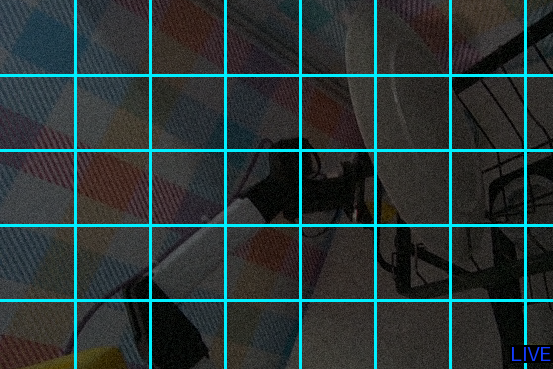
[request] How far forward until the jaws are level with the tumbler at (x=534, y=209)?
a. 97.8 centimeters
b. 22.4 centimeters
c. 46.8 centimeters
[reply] b. 22.4 centimeters
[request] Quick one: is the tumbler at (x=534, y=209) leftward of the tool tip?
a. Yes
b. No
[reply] b. No
